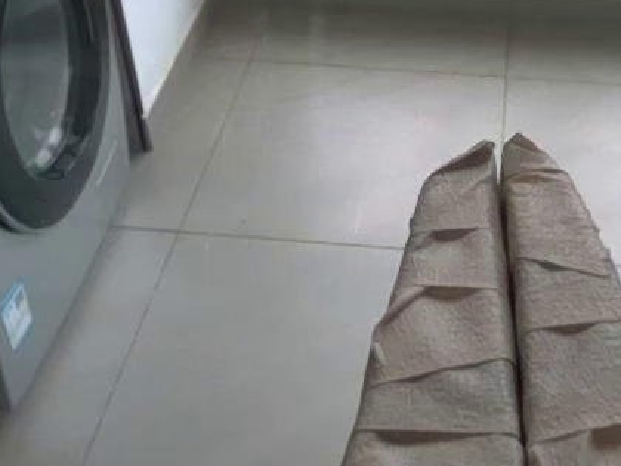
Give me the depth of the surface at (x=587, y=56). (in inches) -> 78.8 inches.
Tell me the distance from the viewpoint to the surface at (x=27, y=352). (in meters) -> 1.450 meters.
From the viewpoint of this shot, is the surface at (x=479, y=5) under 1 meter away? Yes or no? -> No.
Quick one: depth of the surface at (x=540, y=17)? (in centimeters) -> 210.9 centimeters.
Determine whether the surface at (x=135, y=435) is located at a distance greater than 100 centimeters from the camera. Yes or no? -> Yes.
